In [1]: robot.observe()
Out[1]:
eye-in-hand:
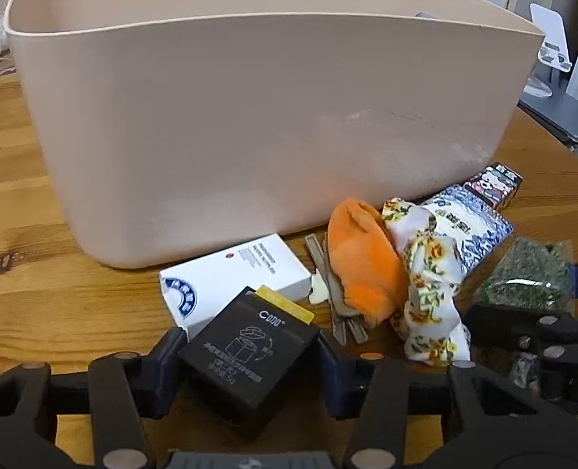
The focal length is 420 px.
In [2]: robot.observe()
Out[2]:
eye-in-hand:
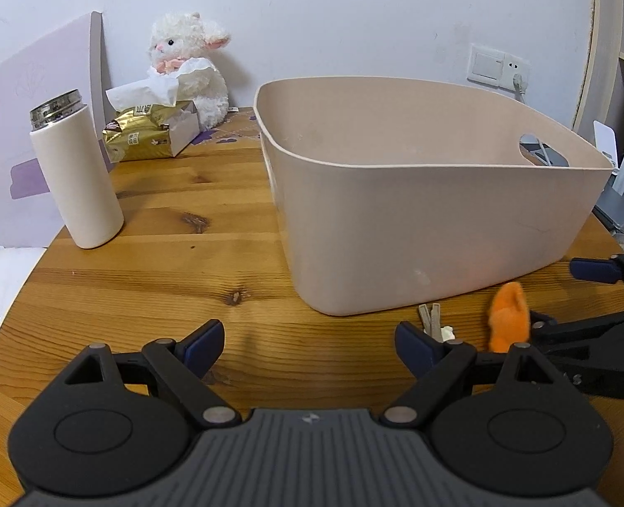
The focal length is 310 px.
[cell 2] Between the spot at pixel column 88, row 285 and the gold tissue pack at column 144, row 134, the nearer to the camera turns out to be the spot at pixel column 88, row 285.
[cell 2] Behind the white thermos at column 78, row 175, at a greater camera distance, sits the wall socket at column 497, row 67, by 28.7 cm.
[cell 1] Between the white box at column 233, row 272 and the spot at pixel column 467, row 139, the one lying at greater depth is the spot at pixel column 467, row 139.
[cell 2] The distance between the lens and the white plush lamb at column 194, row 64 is 40.6 cm.
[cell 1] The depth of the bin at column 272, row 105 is 14.3 cm.
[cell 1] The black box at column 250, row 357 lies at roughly 12.6 cm from the camera.
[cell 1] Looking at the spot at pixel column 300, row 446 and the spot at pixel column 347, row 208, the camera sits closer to the spot at pixel column 300, row 446.
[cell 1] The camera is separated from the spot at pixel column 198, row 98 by 12.8 cm.
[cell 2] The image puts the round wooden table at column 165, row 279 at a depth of 22.9 cm.
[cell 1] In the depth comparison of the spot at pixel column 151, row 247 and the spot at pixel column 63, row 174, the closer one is the spot at pixel column 63, row 174.
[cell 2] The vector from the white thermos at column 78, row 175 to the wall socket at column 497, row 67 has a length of 75.7 cm.
